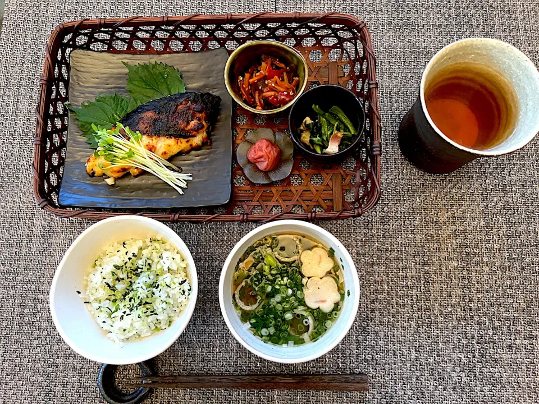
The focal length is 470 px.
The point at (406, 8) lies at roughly 46.3 centimetres from the camera.
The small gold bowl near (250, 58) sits 40.8 centimetres from the camera.
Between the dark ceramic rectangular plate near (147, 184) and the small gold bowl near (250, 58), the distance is 14.1 centimetres.
